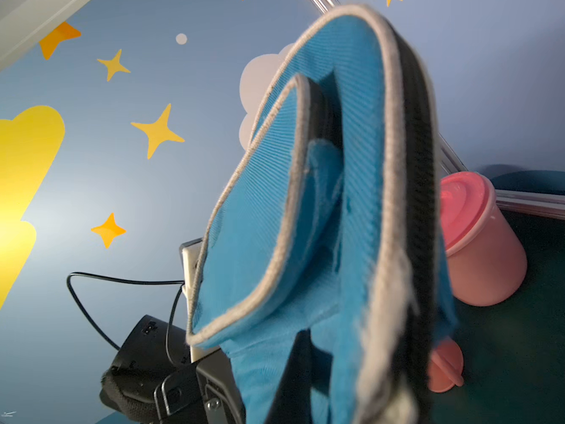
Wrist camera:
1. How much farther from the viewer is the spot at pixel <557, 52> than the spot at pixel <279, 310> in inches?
About 8.4 inches
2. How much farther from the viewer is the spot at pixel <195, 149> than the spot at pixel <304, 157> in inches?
About 24.4 inches
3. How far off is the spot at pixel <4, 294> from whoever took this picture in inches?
About 27.5 inches
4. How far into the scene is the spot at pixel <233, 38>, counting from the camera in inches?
About 27.0 inches
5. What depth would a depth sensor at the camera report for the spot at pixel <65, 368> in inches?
About 28.6 inches
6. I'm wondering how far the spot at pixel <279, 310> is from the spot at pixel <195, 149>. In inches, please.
About 25.6 inches
